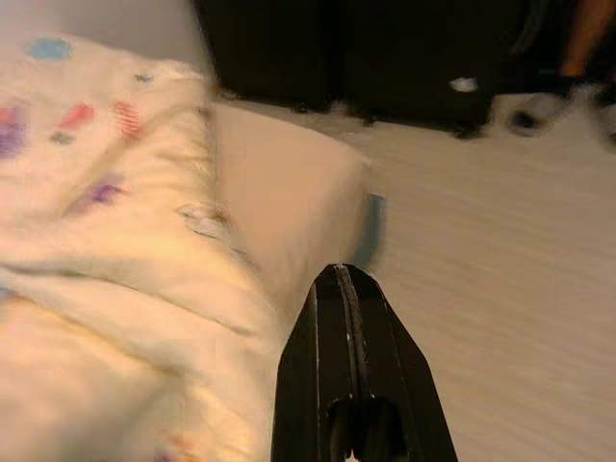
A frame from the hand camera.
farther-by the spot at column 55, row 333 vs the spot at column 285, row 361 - 13.1 inches
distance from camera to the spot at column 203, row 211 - 17.9 inches
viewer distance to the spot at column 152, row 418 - 14.3 inches
